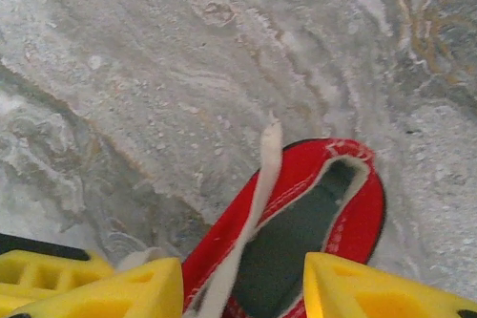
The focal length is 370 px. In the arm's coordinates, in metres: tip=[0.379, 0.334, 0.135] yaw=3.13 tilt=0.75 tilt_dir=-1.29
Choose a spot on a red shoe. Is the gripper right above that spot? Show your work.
Red shoe: pixel (325, 203)
Going straight down, the gripper lands at: (281, 258)
Offset right in the image ~ 0.019 m
Offset up in the image ~ 0.020 m
Image right, in the arm's axes = (cos(yaw), sin(yaw)) = (cos(3.13), sin(3.13)) = (-1.000, 0.012)
Image up, in the arm's axes = (-sin(yaw), cos(yaw)) = (-0.012, -1.000)
Move = offset right * image right + offset up * image up = 0.019 * (-1.000, 0.012) + 0.020 * (-0.012, -1.000) = (-0.019, -0.020) m
Target = tip + move = (0.379, 0.334) + (-0.019, -0.020) = (0.360, 0.314) m
Distance to move = sqrt((-0.019)**2 + (-0.020)**2) = 0.028 m
Lined up (within 0.02 m)? 0.028 >= 0.02, so no
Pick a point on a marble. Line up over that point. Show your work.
Marble: pixel (119, 45)
Going straight down, the gripper lands at: (281, 258)
Offset right in the image ~ -0.116 m
Offset up in the image ~ 0.139 m
Image right, in the arm's axes = (cos(yaw), sin(yaw)) = (cos(3.13), sin(3.13)) = (-1.000, 0.012)
Image up, in the arm's axes = (-sin(yaw), cos(yaw)) = (-0.012, -1.000)
Move = offset right * image right + offset up * image up = -0.116 * (-1.000, 0.012) + 0.139 * (-0.012, -1.000) = (0.114, -0.140) m
Target = tip + move = (0.379, 0.334) + (0.114, -0.140) = (0.493, 0.194) m
Distance to move = sqrt(0.114**2 + (-0.140)**2) = 0.181 m
Already lined up (within 0.02 m)? 0.181 >= 0.02, so no
